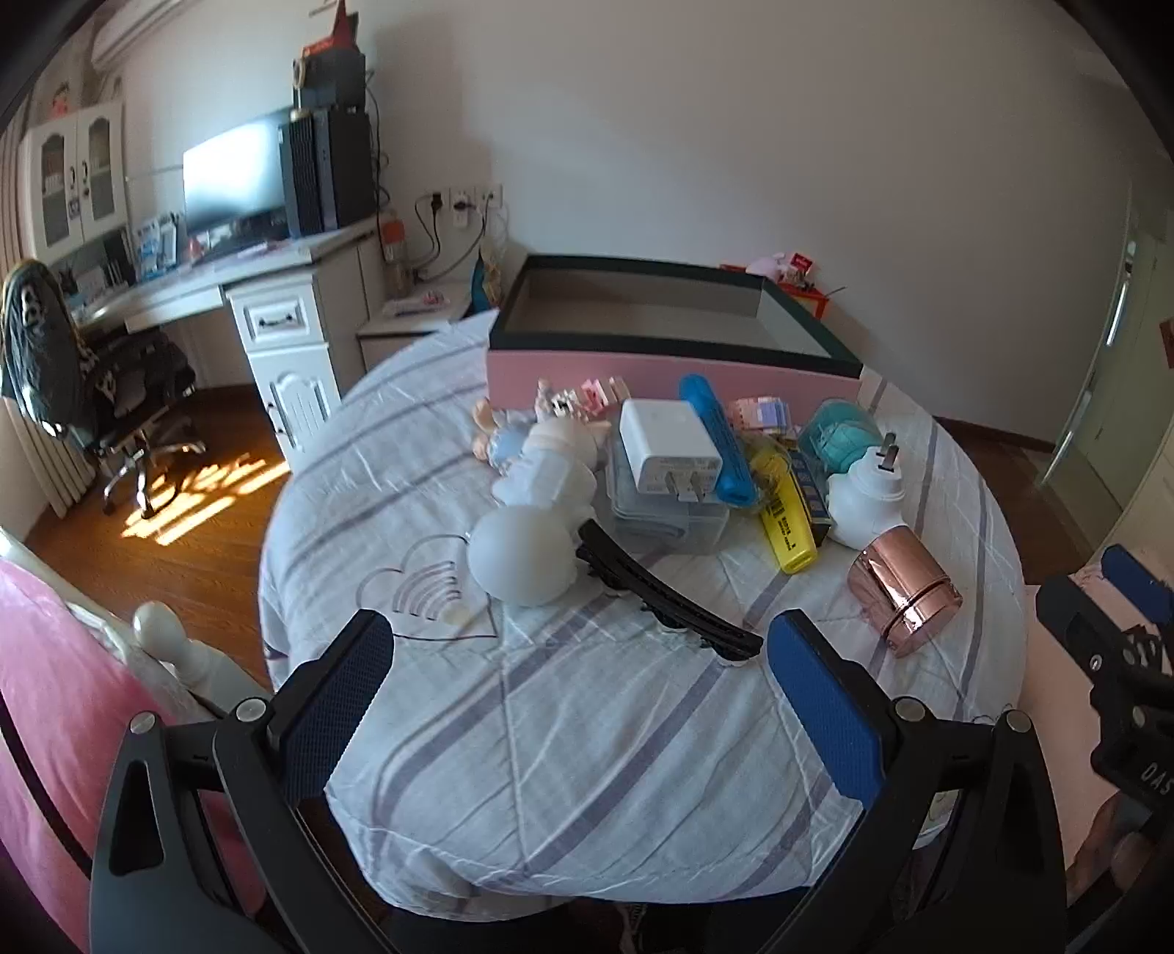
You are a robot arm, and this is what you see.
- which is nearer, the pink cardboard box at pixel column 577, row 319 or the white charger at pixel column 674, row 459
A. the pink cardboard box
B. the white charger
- B.
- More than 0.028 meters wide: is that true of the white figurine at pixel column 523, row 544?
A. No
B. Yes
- B.
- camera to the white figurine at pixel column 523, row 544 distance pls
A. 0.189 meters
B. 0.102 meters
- A.
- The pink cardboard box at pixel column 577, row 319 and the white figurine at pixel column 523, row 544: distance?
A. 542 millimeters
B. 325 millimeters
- B.
